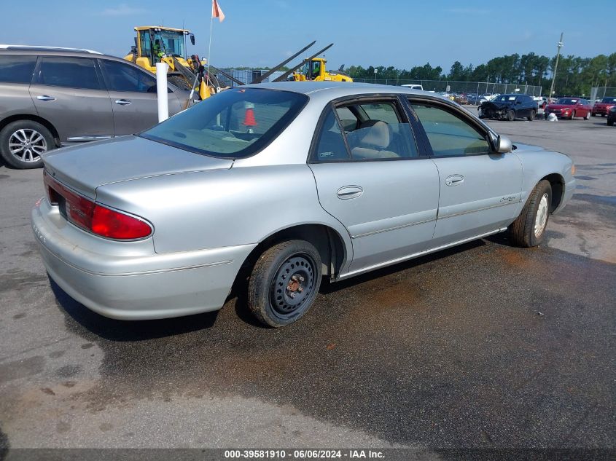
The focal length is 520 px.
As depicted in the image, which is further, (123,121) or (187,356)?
(123,121)

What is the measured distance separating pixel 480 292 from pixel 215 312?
2160 millimetres

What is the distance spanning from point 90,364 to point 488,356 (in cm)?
240

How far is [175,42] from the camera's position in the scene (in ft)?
67.4

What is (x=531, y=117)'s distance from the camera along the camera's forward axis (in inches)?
1144

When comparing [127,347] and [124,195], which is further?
[127,347]

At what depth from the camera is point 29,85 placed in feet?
25.2

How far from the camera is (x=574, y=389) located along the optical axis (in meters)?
2.93

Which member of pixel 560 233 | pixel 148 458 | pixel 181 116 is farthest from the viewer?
pixel 560 233

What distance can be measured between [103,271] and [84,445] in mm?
824

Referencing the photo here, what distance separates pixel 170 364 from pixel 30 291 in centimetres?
154

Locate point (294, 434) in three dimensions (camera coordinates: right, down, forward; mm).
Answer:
(-63, 975, 2477)

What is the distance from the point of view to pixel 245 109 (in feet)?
12.2

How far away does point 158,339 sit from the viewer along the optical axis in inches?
129

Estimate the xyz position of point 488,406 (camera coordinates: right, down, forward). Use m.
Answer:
(0.96, 0.94, 2.76)

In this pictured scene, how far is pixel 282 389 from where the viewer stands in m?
2.82

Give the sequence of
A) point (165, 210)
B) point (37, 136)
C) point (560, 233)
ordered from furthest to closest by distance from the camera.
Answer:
point (37, 136)
point (560, 233)
point (165, 210)

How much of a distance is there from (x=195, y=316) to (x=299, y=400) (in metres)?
1.16

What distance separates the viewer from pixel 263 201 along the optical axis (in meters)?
2.99

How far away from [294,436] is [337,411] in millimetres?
291

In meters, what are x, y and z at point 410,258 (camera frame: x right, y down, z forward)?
(0.82, 0.22, 4.14)

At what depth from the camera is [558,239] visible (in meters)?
5.83

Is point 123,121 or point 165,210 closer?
point 165,210
